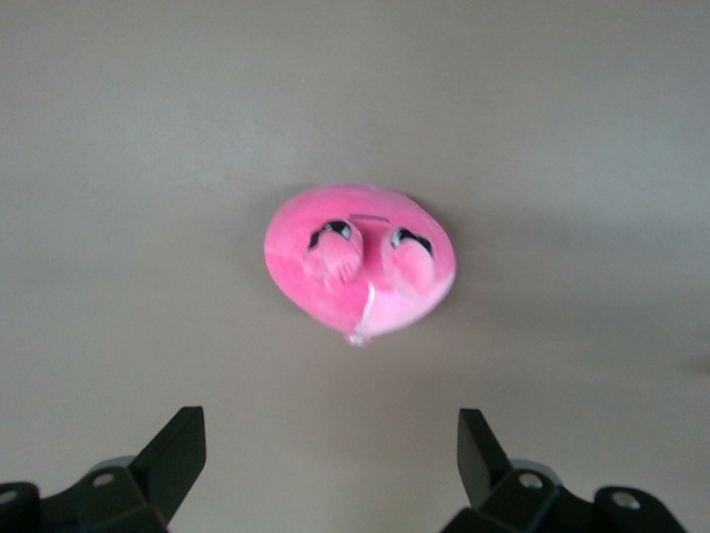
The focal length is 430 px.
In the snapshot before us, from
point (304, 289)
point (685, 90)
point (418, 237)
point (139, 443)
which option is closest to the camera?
point (418, 237)

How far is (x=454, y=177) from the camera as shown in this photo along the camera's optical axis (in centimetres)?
48.3

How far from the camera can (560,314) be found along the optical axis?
51.0 cm

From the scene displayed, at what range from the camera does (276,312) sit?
1.713 feet

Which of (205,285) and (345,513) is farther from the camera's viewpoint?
(345,513)

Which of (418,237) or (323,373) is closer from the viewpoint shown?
(418,237)

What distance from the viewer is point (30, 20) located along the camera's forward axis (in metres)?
0.465

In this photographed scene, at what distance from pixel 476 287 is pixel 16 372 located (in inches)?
23.40

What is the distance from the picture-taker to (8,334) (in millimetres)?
541

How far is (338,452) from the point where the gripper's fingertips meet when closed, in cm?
43.0

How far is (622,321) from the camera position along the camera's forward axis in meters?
0.509

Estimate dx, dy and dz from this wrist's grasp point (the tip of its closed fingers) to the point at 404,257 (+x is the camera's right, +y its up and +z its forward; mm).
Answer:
(45, 73, 165)

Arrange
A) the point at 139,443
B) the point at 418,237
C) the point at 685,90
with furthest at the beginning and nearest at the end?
the point at 139,443 > the point at 685,90 > the point at 418,237

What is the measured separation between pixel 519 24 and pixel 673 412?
1.622 ft

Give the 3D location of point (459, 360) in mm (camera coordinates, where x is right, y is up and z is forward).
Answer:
(124, -109, 526)

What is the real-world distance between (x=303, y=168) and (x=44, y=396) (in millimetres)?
453

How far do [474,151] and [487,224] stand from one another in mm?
83

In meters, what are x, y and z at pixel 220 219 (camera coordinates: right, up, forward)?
(-0.162, 0.061, 0.502)

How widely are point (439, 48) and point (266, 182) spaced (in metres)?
0.238

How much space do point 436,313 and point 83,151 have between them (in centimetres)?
45.2

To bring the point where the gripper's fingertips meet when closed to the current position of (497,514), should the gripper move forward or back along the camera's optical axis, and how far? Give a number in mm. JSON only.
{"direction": "back", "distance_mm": 74}

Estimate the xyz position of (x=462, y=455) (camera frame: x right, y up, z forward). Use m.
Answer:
(0.037, -0.066, 0.153)

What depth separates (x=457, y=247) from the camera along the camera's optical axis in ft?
1.637

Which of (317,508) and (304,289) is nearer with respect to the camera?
(304,289)

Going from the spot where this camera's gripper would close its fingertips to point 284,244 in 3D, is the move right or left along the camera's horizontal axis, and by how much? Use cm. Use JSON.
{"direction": "left", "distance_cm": 5.7}

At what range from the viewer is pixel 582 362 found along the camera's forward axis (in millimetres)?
521

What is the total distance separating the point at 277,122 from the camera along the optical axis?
0.477 meters
